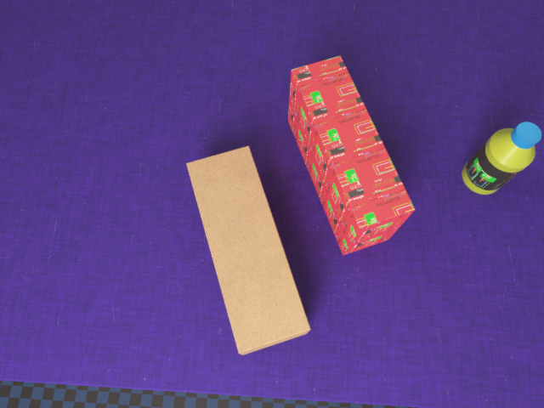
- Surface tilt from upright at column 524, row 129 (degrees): 90 deg
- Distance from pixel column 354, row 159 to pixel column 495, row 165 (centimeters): 19.6 cm
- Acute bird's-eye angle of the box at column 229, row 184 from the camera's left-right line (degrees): 72 deg
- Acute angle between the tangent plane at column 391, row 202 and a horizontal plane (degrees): 0 deg
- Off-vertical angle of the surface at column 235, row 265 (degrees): 90 deg
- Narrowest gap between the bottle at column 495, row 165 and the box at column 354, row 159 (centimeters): 14.1 cm
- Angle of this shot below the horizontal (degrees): 69 deg
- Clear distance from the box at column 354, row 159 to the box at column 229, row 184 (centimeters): 7.8 cm
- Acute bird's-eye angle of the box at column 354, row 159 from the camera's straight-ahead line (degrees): 19 deg
